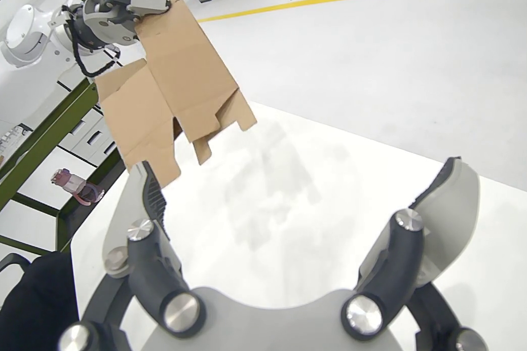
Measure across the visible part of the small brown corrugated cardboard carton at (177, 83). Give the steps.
Real size ≈ 15.5 cm
Opposite edges: (109, 128), (219, 57)
Size in the image = √((219 − 109)² + (128 − 57)²) = 131 px
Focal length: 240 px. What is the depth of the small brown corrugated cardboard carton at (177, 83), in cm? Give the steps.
Depth = focal length × real size ÷ size in the image = 240 × 15.5 ÷ 131 = 28.4 cm
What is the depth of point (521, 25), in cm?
100.6
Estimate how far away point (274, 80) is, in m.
1.725
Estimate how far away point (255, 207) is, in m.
0.396
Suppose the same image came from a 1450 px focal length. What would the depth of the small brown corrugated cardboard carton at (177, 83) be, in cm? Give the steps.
Depth = focal length × real size ÷ size in the image = 1450 × 15.5 ÷ 131 = 171.6 cm
